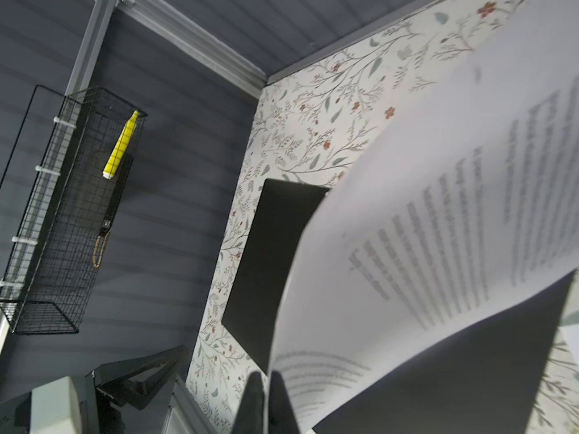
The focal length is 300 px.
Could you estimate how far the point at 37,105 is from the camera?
51.1 centimetres

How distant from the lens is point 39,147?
0.52 meters

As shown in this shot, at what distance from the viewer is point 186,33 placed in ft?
2.18

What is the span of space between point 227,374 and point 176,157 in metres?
0.46

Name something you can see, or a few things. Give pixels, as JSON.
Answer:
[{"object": "held white paper sheet", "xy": [457, 234]}]

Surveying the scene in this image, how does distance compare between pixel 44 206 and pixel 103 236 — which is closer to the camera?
pixel 103 236

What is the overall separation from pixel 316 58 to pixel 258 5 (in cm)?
14.9

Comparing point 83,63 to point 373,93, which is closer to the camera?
point 373,93

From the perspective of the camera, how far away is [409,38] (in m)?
0.46

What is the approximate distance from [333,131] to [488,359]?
1.217 feet

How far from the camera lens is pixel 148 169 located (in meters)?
0.65

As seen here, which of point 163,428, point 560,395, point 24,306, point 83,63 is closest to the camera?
point 560,395

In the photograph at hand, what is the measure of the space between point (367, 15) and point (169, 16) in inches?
16.29

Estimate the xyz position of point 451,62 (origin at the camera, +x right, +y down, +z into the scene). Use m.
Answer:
(0.204, -0.184, 0.398)

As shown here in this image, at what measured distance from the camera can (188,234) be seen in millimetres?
721

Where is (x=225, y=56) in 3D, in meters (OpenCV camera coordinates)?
(-0.160, -0.368, 0.727)

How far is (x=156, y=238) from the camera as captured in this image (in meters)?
0.67

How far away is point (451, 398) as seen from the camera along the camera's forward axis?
30.3 centimetres
